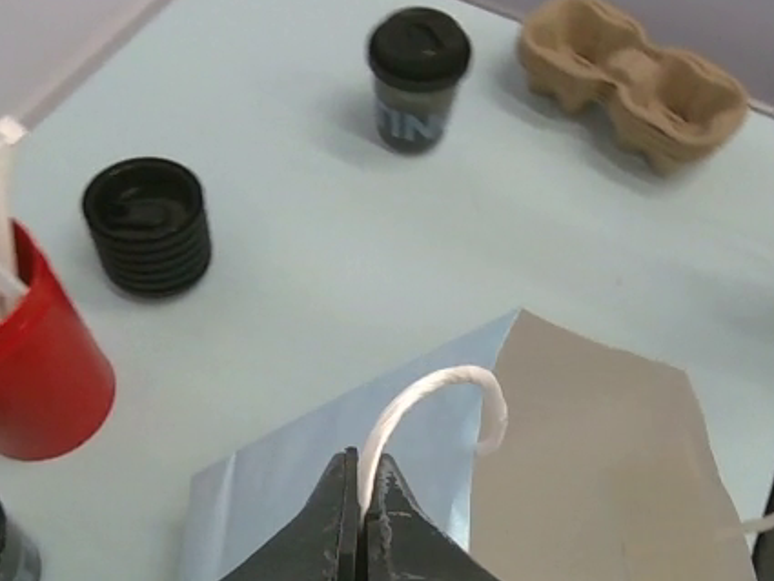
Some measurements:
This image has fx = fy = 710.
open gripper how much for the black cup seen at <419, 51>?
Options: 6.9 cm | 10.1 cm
6.9 cm
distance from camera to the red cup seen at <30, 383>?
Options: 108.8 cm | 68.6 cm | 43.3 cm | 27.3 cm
43.3 cm
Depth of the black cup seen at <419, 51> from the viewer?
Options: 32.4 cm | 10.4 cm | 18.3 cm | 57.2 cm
57.2 cm
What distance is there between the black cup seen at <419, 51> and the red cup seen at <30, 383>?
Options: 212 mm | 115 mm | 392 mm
392 mm
